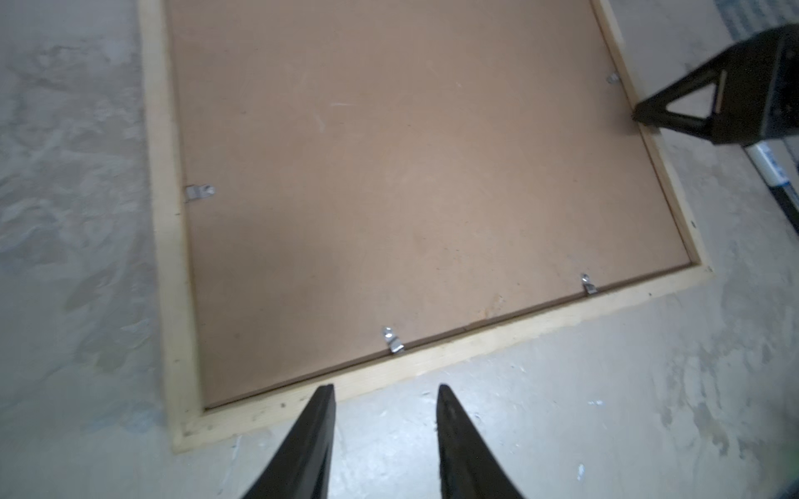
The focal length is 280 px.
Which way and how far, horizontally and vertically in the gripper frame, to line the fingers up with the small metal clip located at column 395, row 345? right 9 millimeters; down 61 millimeters
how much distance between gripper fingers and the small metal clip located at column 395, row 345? about 104 millimeters
